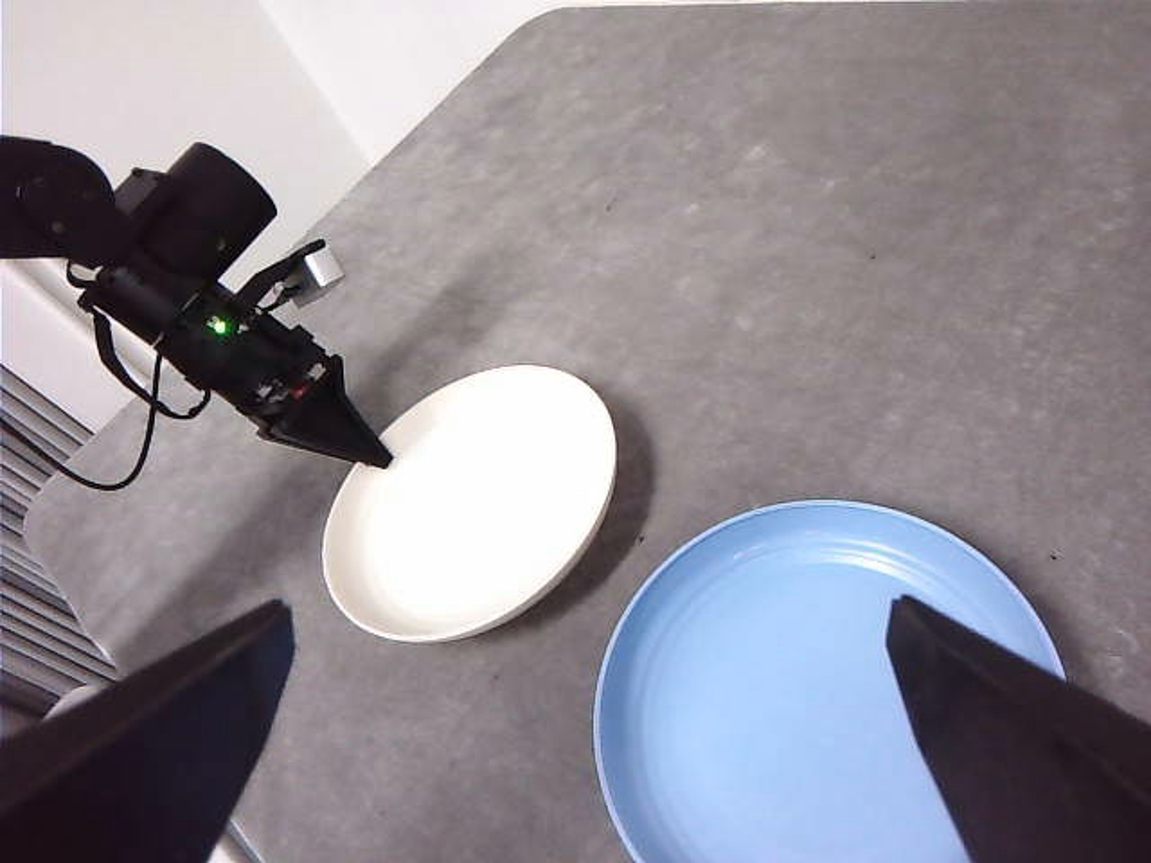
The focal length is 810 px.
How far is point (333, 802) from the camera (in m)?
0.434
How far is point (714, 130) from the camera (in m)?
0.677
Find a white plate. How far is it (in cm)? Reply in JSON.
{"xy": [475, 506], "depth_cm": 50.7}
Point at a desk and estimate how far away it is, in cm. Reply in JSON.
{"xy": [862, 234], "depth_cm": 54.0}
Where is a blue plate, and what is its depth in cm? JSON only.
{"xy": [828, 685], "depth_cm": 36.9}
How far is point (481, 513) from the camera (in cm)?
50.2
